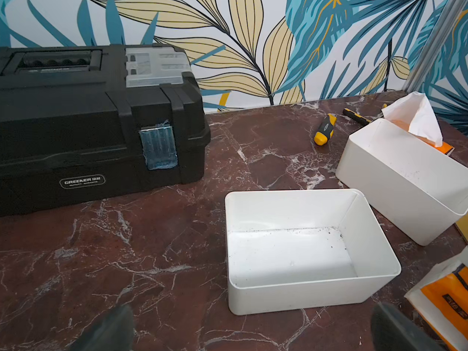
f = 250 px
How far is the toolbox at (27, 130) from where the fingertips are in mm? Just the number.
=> 369
